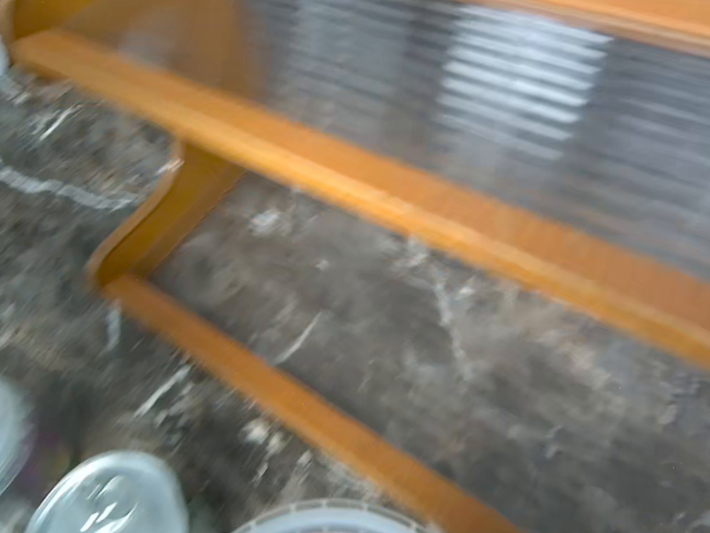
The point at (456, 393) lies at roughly twenty-eight centimetres from the camera.
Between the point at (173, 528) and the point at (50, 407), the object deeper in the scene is the point at (50, 407).
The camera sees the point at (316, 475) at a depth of twenty-six centimetres.
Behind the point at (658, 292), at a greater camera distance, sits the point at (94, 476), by eight centimetres.
